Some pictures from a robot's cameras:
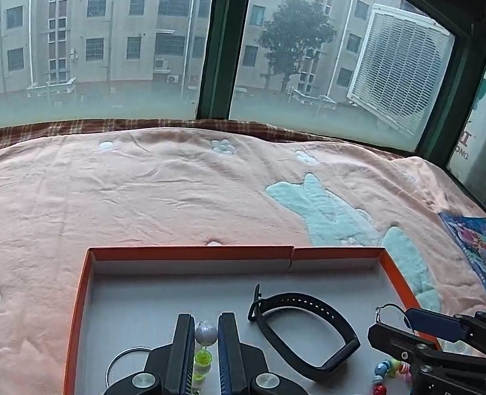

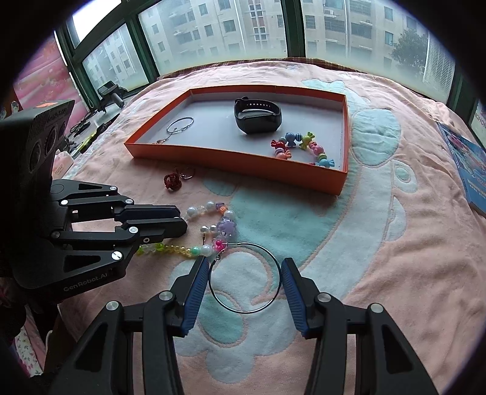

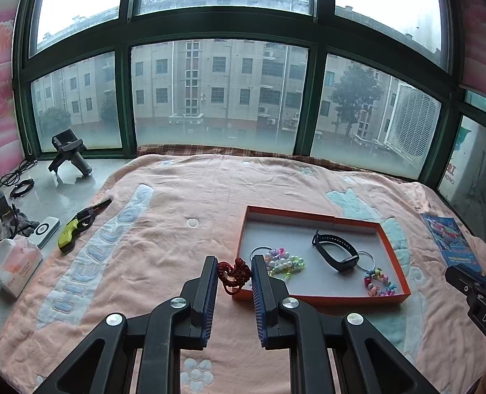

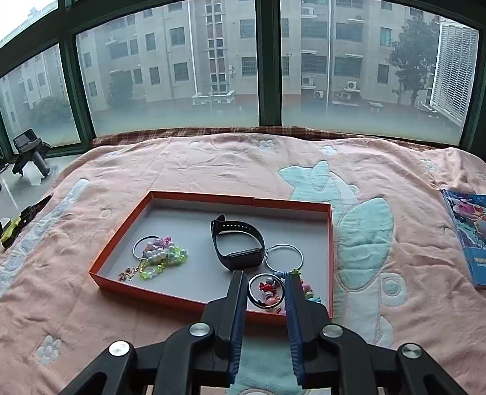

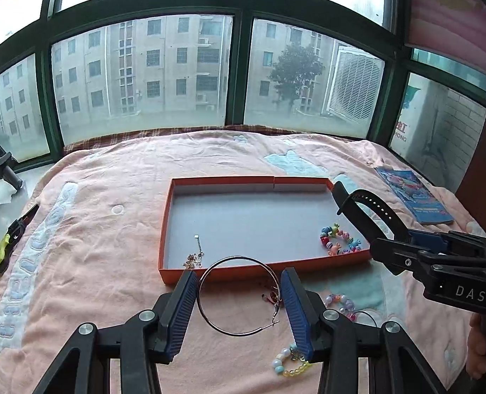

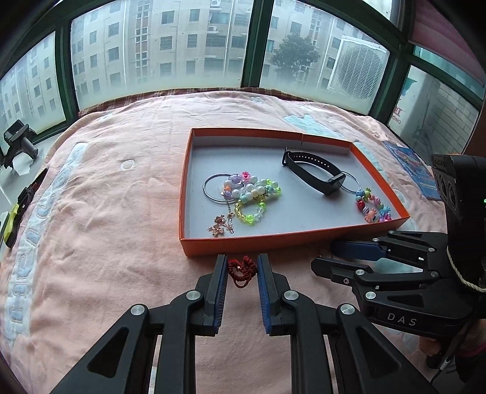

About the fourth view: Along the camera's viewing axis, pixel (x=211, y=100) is six hundred eighty millimetres out.
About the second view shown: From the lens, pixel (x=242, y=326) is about one hundred nine millimetres away.
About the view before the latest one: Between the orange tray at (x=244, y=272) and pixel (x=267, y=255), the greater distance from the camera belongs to pixel (x=267, y=255).
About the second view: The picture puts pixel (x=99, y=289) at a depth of one hundred thirty-one millimetres.
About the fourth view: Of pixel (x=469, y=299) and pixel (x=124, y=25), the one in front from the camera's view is pixel (x=469, y=299).
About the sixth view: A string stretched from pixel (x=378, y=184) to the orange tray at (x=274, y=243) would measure two hundred thirty-five millimetres.
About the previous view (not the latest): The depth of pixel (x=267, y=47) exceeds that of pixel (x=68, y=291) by three hundred fifty-two millimetres.
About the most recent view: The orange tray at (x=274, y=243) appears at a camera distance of one hundred fifty-eight millimetres.
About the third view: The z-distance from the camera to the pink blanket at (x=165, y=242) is three hundred fifty-six millimetres.
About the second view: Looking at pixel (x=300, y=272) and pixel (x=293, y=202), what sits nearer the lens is pixel (x=300, y=272).
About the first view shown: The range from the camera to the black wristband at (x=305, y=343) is two hundred twenty millimetres.
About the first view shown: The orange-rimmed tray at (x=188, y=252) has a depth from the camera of two hundred forty-seven millimetres.
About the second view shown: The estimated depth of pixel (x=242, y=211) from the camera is one hundred sixty-three millimetres.
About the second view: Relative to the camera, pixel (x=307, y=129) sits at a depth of two hundred sixteen millimetres.
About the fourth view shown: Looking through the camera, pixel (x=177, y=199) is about four hundred thirty-four millimetres away.
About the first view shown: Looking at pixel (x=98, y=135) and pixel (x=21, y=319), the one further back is pixel (x=98, y=135).
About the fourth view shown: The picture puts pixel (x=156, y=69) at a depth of six hundred forty-four millimetres.
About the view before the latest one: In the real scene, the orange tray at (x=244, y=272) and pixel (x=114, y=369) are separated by one hundred eighty-three millimetres, point to point.
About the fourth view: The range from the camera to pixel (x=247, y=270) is three hundred twenty-two millimetres.
